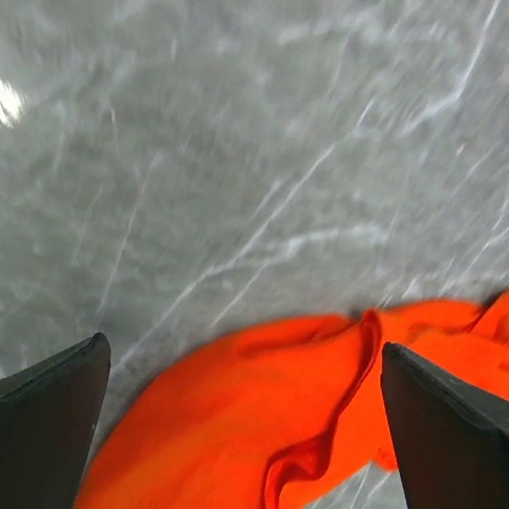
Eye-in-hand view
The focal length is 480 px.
Query: What forward advance puts the fingertips level with the orange-red cloth at pixel <246, 430>?
Result: 5.4 centimetres
